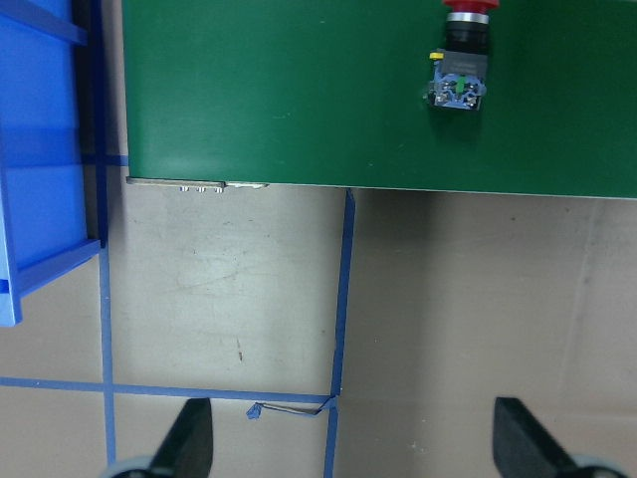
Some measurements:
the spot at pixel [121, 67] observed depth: 16.5 in
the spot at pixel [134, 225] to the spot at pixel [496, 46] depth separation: 3.8 in
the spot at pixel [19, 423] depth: 19.5 in
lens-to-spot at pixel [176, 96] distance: 14.1 in
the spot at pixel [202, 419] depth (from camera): 5.2 in
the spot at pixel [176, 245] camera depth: 17.9 in
